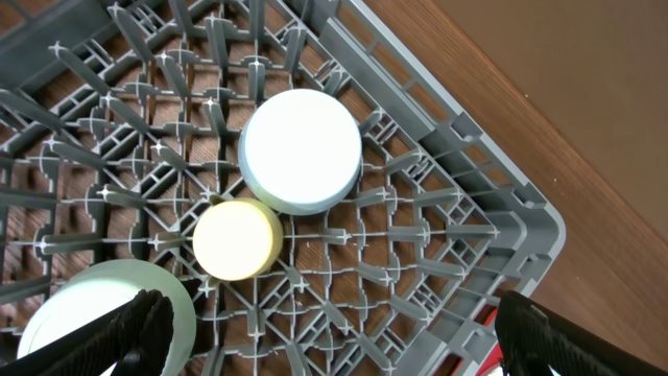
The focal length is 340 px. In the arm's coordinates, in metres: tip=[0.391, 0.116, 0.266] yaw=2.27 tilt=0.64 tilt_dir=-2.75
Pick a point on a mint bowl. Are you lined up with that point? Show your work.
Mint bowl: pixel (301, 149)
Where the gripper would land, going straight down: (276, 257)
Offset right in the image ≈ 0.013 m
Offset up in the image ≈ 0.093 m
Image right, in the arm's axes = (cos(yaw), sin(yaw)) = (cos(2.27), sin(2.27)) = (-0.644, 0.765)
Image up, in the arm's axes = (-sin(yaw), cos(yaw)) = (-0.765, -0.644)
Move = offset right × image right + offset up × image up = 0.013 × (-0.644, 0.765) + 0.093 × (-0.765, -0.644) = (-0.080, -0.050) m
Target = tip + move = (0.391, 0.116) + (-0.080, -0.050) = (0.311, 0.066) m
Distance to move = √((-0.080)² + (-0.050)²) = 0.094 m
Lined up (within 0.02 m)? 0.094 ≥ 0.02, so no
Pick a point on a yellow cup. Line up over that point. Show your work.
Yellow cup: pixel (239, 240)
Where the gripper would land, going straight down: (276, 257)
Offset right in the image ≈ -0.033 m
Offset up in the image ≈ 0.017 m
Image right, in the arm's axes = (cos(yaw), sin(yaw)) = (cos(2.27), sin(2.27)) = (-0.644, 0.765)
Image up, in the arm's axes = (-sin(yaw), cos(yaw)) = (-0.765, -0.644)
Move = offset right × image right + offset up × image up = -0.033 × (-0.644, 0.765) + 0.017 × (-0.765, -0.644) = (0.008, -0.036) m
Target = tip + move = (0.391, 0.116) + (0.008, -0.036) = (0.399, 0.080) m
Distance to move = √(0.008² + (-0.036)²) = 0.037 m
Lined up to begin with (within 0.02 m)? 0.037 ≥ 0.02, so no
